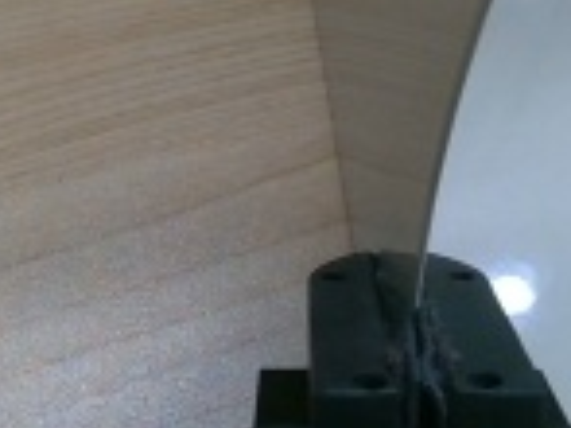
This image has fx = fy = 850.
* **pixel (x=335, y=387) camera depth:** 76 mm
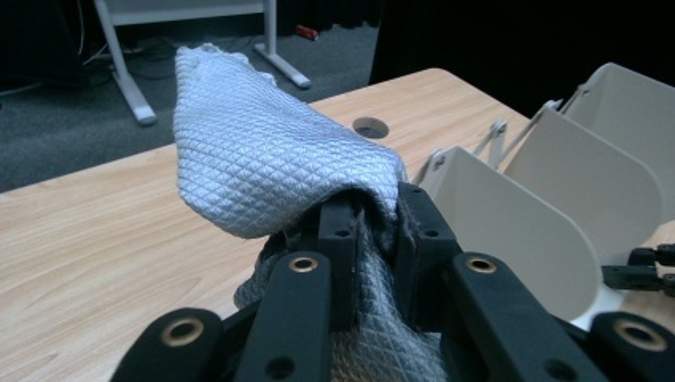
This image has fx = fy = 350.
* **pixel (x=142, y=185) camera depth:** 337 mm
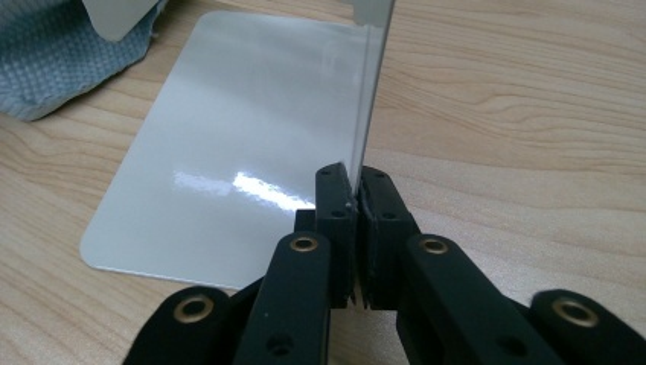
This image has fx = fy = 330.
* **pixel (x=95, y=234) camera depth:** 110 mm
